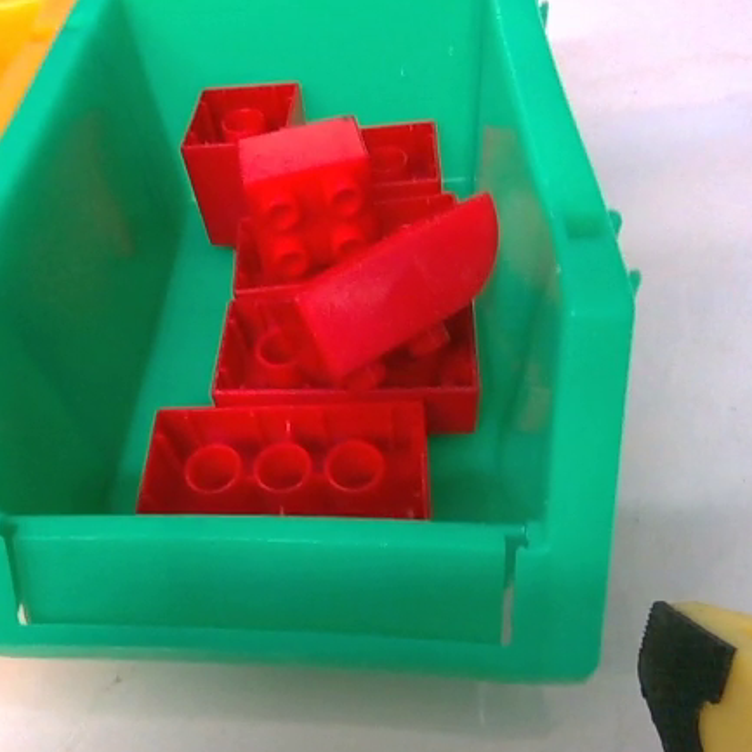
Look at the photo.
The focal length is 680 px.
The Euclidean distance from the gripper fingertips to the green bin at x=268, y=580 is 2.8 centimeters.
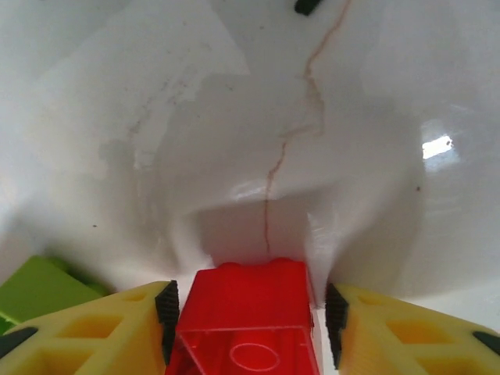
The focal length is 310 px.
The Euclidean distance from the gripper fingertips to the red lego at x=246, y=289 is 1.7 centimeters.
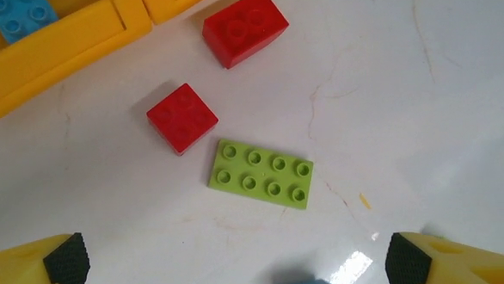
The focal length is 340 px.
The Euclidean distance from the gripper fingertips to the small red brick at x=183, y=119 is 12.0 centimeters.
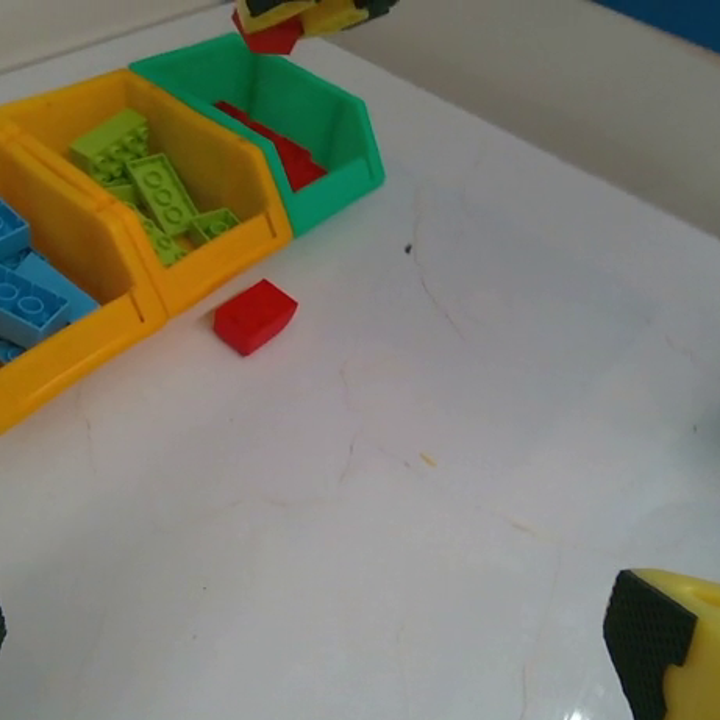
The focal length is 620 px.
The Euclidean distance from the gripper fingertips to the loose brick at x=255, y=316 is 31.2 centimeters.
